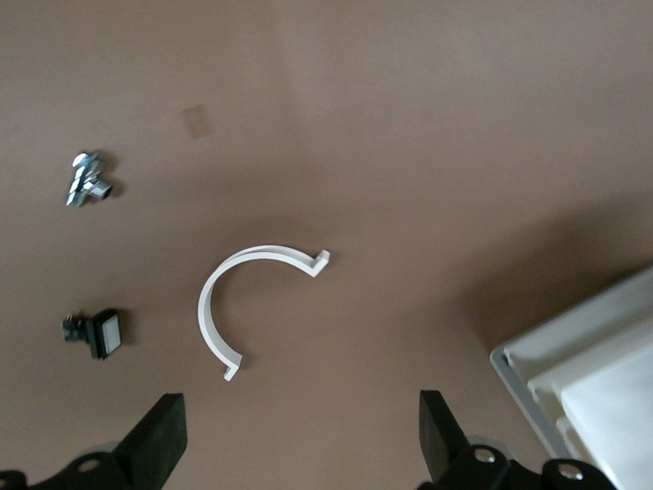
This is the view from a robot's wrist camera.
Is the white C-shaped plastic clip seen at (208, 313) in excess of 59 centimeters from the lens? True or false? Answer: false
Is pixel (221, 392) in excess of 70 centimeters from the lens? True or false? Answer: false
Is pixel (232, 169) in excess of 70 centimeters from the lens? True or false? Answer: false
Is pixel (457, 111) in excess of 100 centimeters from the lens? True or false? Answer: false
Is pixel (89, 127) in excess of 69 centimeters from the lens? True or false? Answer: false
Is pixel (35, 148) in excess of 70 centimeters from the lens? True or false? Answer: false
